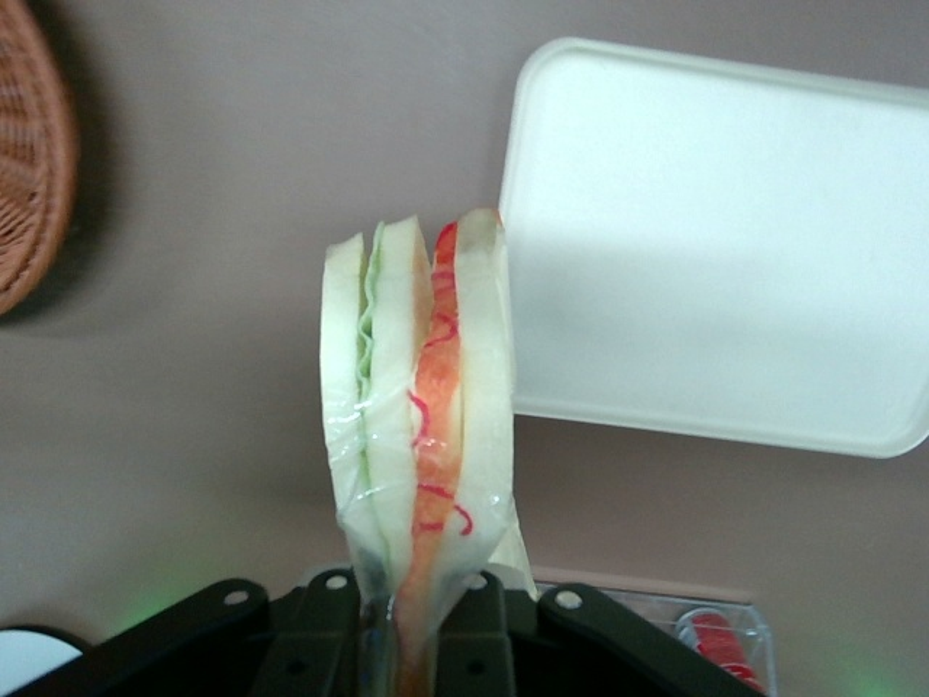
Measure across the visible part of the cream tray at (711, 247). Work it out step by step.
True size ≈ 27.7 cm
Edges: (699, 436), (745, 66)
Size in pixels = √((745 - 699)² + (436 - 66)²) = 373 px
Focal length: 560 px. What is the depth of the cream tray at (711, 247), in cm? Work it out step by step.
Distance = focal length · true size / size in pixels = 560 · 27.7 / 373 = 41.6 cm
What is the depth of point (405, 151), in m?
0.386
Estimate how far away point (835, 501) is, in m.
0.498
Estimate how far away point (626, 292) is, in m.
0.422
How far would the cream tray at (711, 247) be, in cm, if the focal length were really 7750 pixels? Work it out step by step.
Distance = focal length · true size / size in pixels = 7750 · 27.7 / 373 = 575.5 cm
